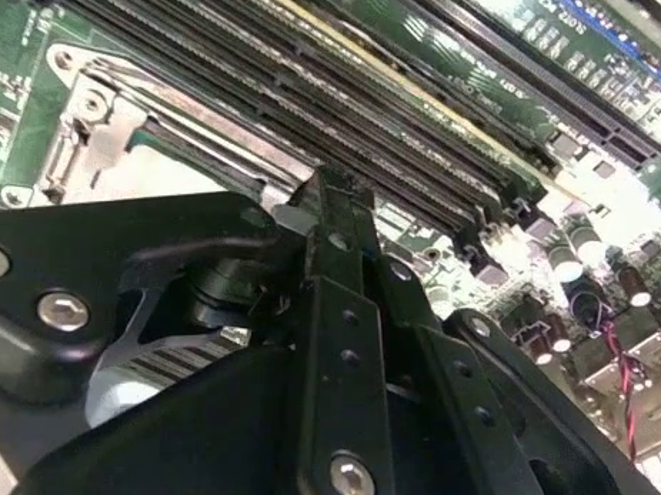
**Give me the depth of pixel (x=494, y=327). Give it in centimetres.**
The depth is 12.2 centimetres.

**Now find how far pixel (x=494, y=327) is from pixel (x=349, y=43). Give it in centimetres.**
Close to 8.0 centimetres.

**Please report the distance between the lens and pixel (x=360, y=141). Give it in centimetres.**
About 16.2 centimetres.

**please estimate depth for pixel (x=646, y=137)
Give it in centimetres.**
15.1 centimetres from the camera.

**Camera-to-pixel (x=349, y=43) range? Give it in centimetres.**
Depth: 14.6 centimetres.

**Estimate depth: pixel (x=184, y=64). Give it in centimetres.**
Around 15.0 centimetres.

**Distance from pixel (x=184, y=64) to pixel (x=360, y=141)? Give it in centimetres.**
Just about 5.3 centimetres.

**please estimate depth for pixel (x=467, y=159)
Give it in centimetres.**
Maybe 16.3 centimetres.

